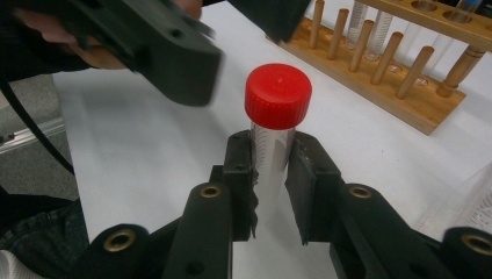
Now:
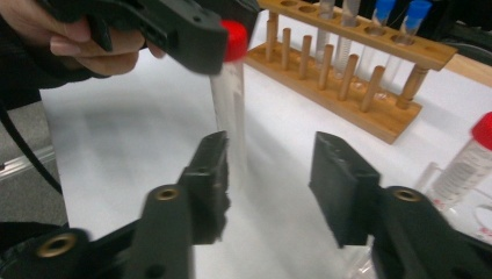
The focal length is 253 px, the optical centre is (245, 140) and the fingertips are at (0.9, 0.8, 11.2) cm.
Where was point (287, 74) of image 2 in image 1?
[314, 53]
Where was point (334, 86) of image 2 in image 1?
[367, 68]
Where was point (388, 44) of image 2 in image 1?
[439, 21]
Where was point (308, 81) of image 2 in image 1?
[338, 62]
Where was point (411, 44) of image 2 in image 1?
[468, 22]
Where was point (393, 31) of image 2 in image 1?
[447, 7]
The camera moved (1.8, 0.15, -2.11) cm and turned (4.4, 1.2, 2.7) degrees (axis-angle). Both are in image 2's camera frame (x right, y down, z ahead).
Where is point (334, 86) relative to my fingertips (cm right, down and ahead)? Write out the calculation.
Same point in image 1: (367, 68)
Lens distortion: small
Without the rotation = (367, 68) rotated by (-4.4, -1.2, -2.7) degrees = (355, 84)
Disparity in x = 355 - 334 = 21 px
Pixels from centre = 355 - 245 = 110 px
Depth = (focal length * move right - pixels from centre * move ahead) / disparity = (253 * 1.8 - 110 * (-2.11)) / 21 = (455.4 - (-232.1)) / 21 = 687.5 / 21 = 32.7 cm
Right of the camera: about 11.7 cm
Down from the camera: about -7.0 cm
From the fingertips = (right, down, depth) - fingertips = (11.7, -7.0, 32.7) - (0.9, 0.8, 11.2) = (10.8, -7.8, 21.5) cm
If I closed now, would that point be between the fingertips? no
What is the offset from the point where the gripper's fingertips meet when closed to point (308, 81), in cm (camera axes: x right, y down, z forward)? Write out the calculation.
Same point in image 1: (338, 62)
Lens distortion: small
Without the rotation = (338, 62) rotated by (-4.4, -1.2, -2.7) degrees = (327, 79)
Disparity in x = 327 - 308 = 19 px
Pixels from centre = 327 - 245 = 82 px
Depth = (focal length * move right - pixels from centre * move ahead) / disparity = (253 * 1.8 - 82 * (-2.11)) / 19 = (455.4 - (-173.02)) / 19 = 628.42 / 19 = 33.1 cm
Right of the camera = (x - centre x) * depth / focal length = (308 - 245) * 33.1 / 253 = 8.2 cm
Down from the camera = (y - centre y) * depth / focal length = (81 - 140) * 33.1 / 253 = -7.7 cm
From the fingertips = (right, down, depth) - fingertips = (8.2, -7.7, 33.1) - (0.9, 0.8, 11.2) = (7.3, -8.5, 21.9) cm
If I closed now, would that point be between the fingertips? no
